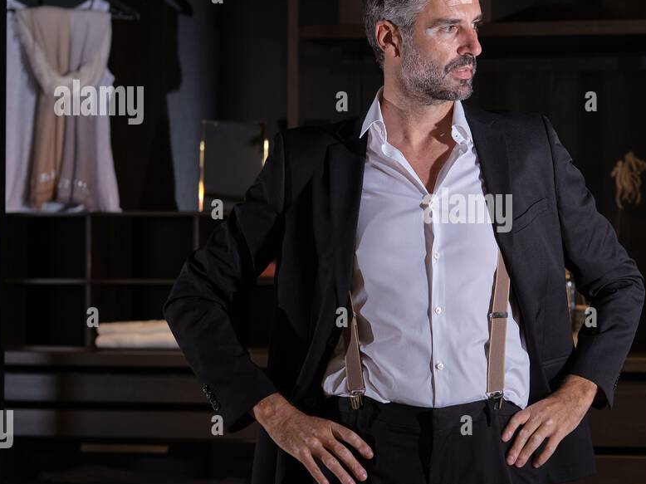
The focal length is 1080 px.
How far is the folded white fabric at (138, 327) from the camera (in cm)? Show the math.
Edge pixels: (97, 328), (168, 325)
Physical size: about 23.9 cm
Size in pixels = sqrt((168 - 97)^2 + (328 - 325)^2) = 71 px
Distance = focal length * physical size / size in pixels = 1080 * 23.9 / 71 = 363.5 cm
